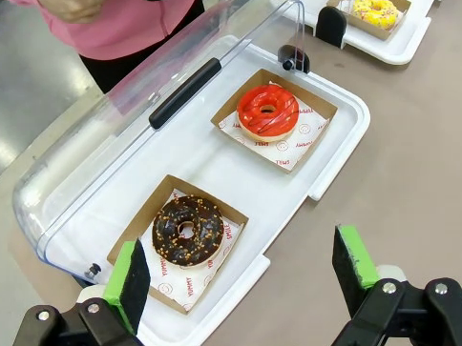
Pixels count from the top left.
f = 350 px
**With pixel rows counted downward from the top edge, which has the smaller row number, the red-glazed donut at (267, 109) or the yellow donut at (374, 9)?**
the yellow donut

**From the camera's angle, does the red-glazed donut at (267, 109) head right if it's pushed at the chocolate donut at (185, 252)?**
no

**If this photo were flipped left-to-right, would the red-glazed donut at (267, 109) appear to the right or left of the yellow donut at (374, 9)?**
right

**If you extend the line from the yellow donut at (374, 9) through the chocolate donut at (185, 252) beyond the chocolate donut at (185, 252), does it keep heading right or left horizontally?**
left

